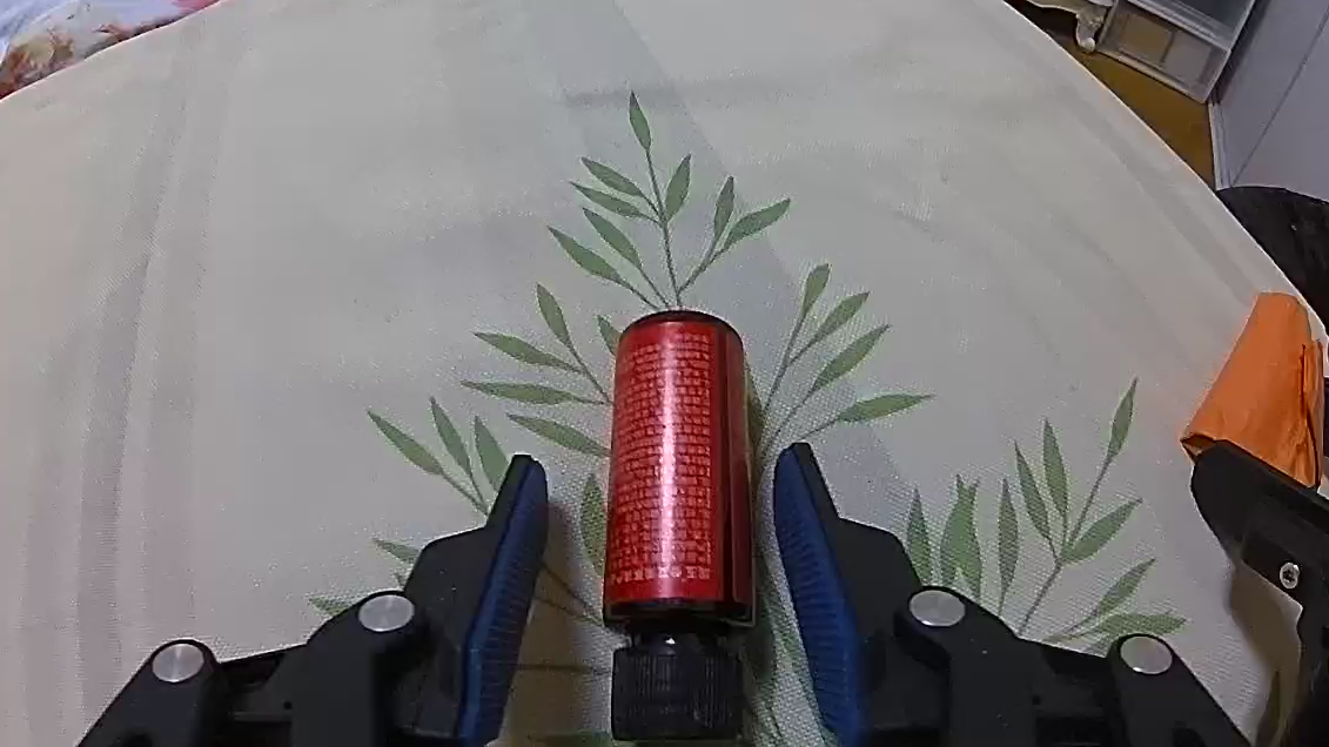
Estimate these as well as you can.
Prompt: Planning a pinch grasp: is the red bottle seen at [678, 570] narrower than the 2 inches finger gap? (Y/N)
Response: Y.

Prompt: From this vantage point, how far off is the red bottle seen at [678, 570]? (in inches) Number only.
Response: 4

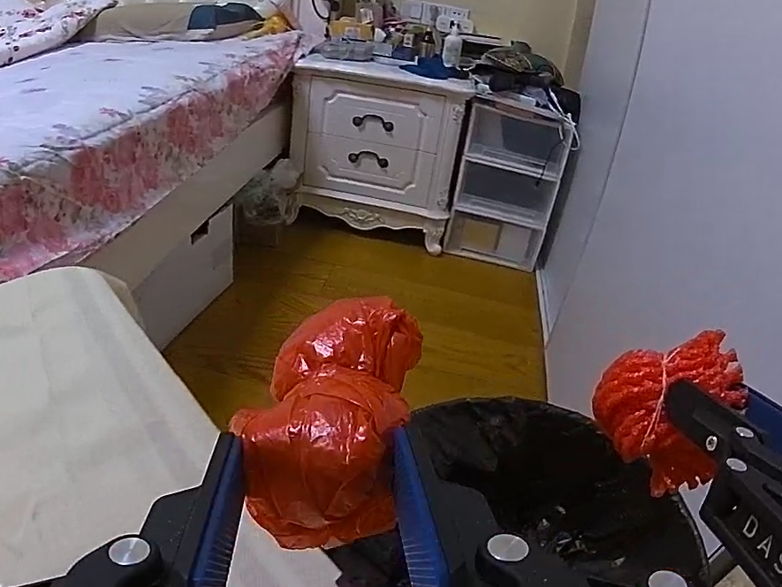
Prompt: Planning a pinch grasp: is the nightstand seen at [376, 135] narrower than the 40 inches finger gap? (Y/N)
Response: Y.

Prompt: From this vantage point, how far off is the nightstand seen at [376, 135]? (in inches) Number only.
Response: 61

